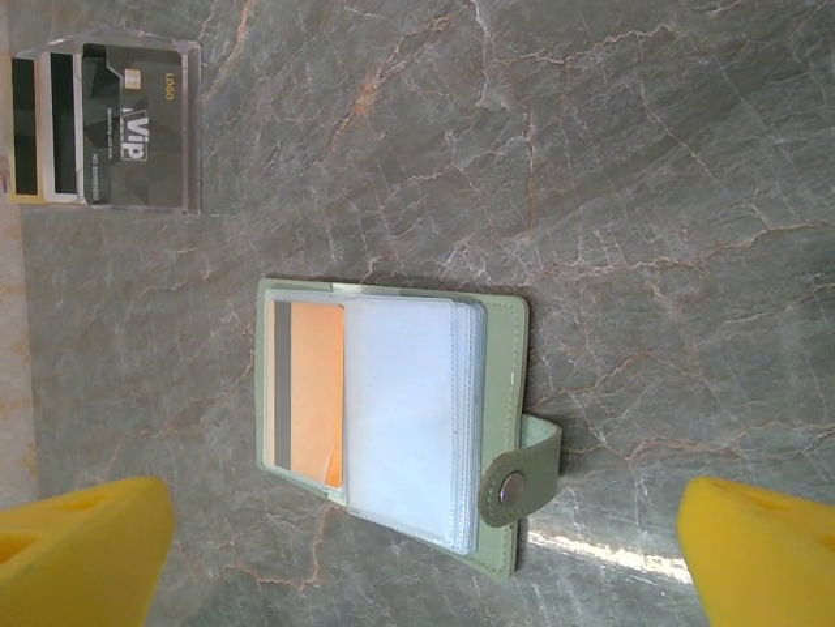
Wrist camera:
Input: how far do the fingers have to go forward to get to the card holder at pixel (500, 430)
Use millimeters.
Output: About 76mm, forward only.
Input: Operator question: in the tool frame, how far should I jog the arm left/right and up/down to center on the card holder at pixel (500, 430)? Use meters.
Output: Go 0.027m right and 0.046m down.
